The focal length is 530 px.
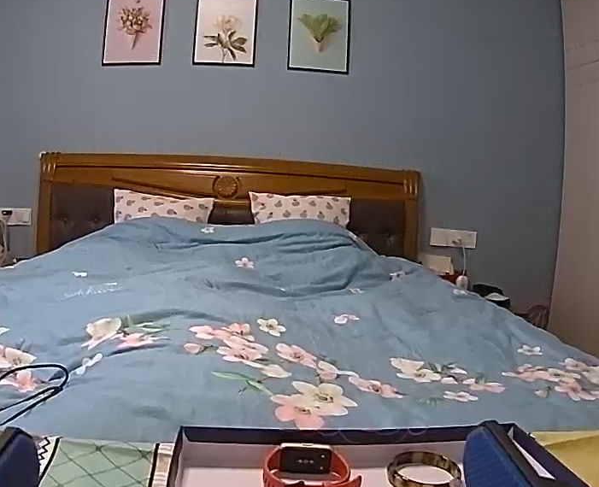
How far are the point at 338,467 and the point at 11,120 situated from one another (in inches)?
101.06

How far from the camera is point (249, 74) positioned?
7.958 ft

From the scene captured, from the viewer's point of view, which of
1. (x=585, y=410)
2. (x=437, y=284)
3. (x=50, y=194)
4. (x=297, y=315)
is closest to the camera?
(x=585, y=410)

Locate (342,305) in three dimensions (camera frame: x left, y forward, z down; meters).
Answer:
(-0.118, 1.441, 0.169)

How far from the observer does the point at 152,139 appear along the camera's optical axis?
2.406 meters

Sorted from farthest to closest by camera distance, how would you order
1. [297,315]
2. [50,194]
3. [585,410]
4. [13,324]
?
[50,194] → [297,315] → [13,324] → [585,410]

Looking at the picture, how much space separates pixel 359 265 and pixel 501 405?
4.025 ft

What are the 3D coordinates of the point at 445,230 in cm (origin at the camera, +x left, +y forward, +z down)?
(-73.6, 258.6, -7.3)

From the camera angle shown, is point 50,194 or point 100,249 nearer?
point 100,249

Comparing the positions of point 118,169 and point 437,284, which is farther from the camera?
point 118,169

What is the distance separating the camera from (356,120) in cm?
249.6

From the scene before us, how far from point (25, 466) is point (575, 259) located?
2.816 metres

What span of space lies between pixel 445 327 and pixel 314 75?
5.181 feet

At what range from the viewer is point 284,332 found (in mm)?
1050

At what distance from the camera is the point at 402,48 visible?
8.164ft

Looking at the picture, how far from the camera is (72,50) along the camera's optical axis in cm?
232.6

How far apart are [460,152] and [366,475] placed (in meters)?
2.393

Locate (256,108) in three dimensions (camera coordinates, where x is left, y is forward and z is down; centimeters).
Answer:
(19.5, 244.4, -64.1)

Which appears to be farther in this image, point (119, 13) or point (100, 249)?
point (119, 13)

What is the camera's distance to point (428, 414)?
2.272 ft

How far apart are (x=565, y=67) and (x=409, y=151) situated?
1.099 metres

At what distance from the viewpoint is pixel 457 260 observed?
102.59 inches

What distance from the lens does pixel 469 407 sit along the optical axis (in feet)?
2.479
